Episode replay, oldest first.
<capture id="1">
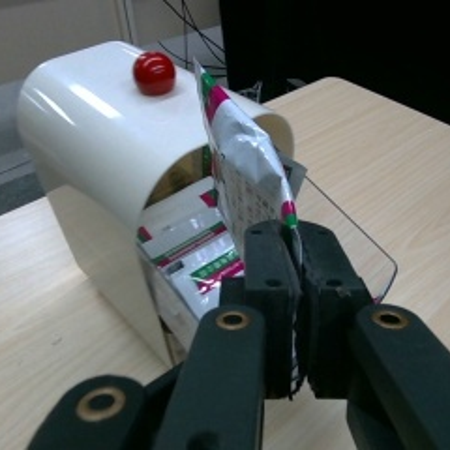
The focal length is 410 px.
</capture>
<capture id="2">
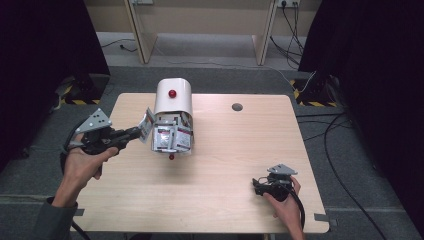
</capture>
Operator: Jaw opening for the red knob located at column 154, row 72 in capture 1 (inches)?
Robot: 0.9 in.
